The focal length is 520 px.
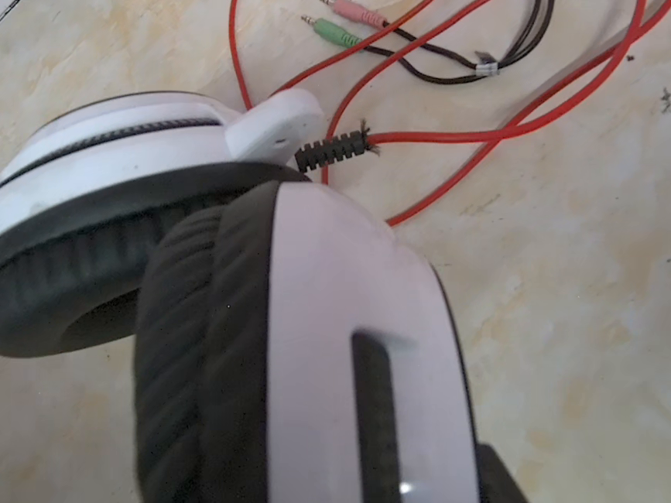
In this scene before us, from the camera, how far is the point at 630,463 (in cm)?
19.0

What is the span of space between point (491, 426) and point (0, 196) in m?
0.183

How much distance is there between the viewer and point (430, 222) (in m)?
0.236

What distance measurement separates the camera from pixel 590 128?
0.210 m

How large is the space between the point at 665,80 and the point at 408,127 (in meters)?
0.111

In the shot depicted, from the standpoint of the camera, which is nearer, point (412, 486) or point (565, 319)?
point (412, 486)

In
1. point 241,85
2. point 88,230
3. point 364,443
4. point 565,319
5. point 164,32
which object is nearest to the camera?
point 364,443

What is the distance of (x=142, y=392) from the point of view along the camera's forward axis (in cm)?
7.1

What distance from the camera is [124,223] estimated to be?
0.432 ft

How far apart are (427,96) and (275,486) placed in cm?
21.2

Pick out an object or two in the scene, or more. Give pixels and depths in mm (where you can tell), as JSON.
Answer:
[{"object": "thin orange-red cable", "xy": [444, 135]}, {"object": "white-and-black over-ear headset", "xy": [362, 299], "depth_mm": 77}]

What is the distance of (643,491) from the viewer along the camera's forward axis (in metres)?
0.187

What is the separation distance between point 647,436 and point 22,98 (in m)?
0.447

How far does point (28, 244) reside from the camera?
0.434ft

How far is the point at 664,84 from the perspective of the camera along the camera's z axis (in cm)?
19.8

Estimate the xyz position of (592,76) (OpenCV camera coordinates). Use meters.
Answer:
(0.111, -0.071, 0.212)

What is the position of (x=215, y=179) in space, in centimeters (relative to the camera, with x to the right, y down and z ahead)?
(-3.1, -1.8, 13.7)

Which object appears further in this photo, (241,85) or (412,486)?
(241,85)
